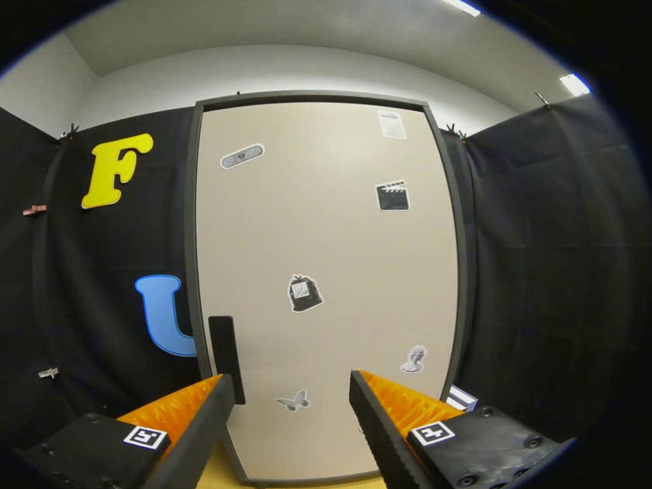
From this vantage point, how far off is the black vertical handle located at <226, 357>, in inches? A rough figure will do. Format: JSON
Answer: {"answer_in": 10}
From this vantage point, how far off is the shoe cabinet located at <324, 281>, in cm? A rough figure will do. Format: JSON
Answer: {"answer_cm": 29}
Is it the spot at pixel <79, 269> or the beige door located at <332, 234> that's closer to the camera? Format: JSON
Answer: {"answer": "beige door located at <332, 234>"}
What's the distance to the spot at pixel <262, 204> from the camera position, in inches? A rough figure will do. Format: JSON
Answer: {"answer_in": 11}
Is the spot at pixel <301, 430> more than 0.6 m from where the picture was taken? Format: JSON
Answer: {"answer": false}
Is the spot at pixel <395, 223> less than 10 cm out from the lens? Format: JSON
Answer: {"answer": false}
